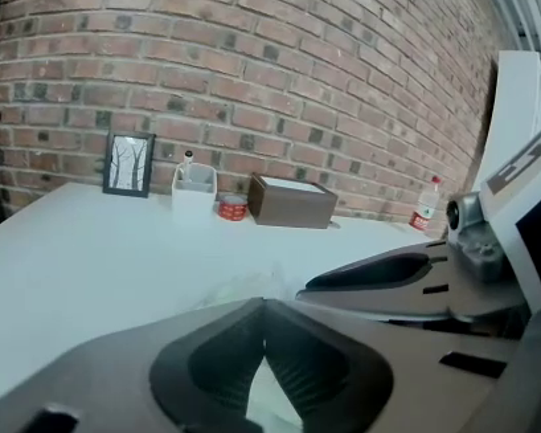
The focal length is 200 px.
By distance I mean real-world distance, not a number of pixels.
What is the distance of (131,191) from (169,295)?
31.7cm

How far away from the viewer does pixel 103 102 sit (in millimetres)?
333

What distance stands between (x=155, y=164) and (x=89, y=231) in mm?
234

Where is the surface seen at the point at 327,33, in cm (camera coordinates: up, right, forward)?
(49.0, 16.1, 40.8)

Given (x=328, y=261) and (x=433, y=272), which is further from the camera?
(x=328, y=261)

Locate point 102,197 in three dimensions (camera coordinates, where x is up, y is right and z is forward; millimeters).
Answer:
(36, -376, 364)

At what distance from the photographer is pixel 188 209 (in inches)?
15.26

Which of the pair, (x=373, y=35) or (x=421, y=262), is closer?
(x=421, y=262)

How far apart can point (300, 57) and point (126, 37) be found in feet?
1.407

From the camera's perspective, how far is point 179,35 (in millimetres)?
321

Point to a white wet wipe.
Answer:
(271, 408)

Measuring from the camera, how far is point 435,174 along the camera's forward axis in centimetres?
79.0

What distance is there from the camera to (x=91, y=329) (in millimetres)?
146

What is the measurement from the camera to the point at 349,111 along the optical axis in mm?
531

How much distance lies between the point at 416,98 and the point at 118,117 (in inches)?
37.34

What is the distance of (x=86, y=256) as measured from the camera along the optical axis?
0.724ft

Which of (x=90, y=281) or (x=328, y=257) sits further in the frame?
(x=328, y=257)

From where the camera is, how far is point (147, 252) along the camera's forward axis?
275mm
